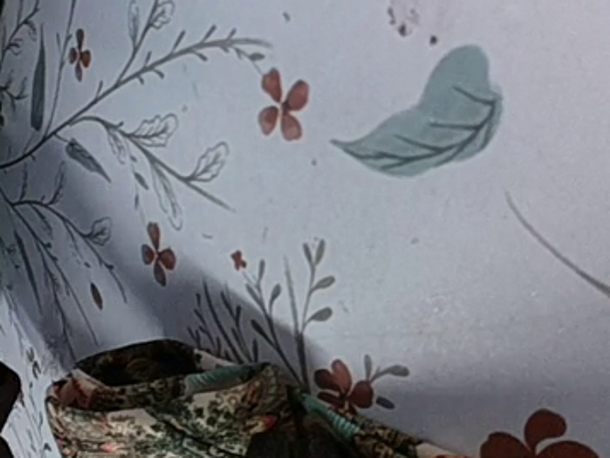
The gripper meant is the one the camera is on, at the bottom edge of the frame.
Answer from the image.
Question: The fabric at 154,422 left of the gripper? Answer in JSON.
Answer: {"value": true}

